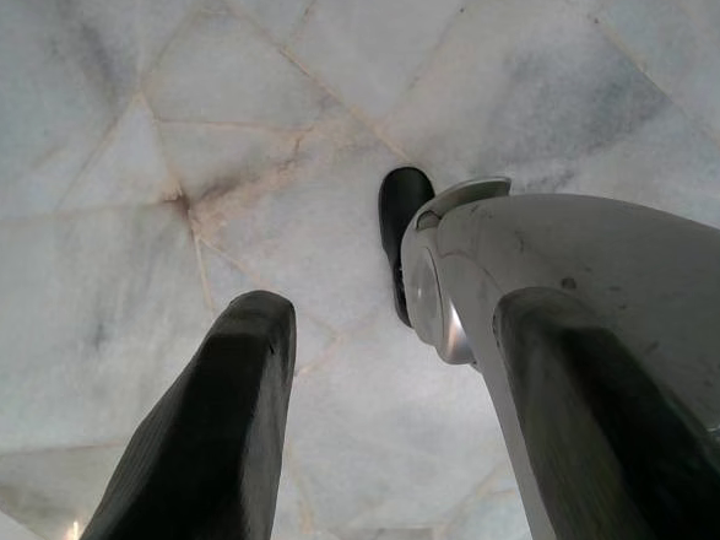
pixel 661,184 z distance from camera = 60.1 cm
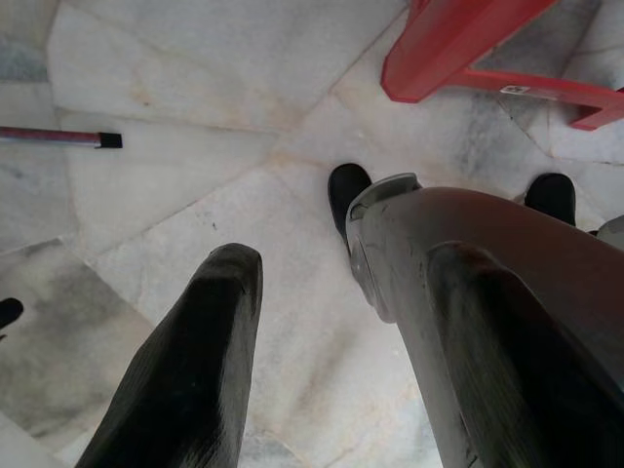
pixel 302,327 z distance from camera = 65.2 cm
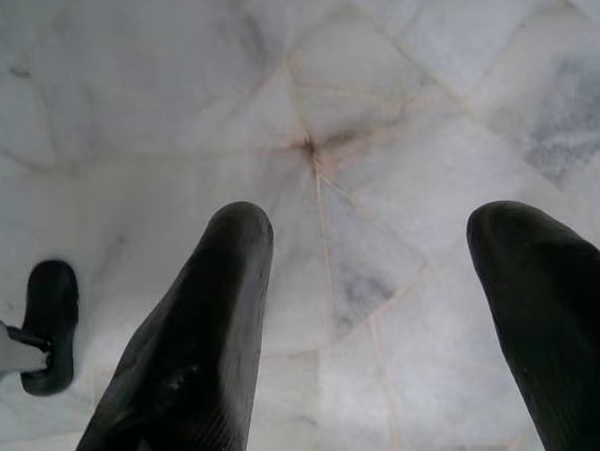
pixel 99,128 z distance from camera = 65.9 cm
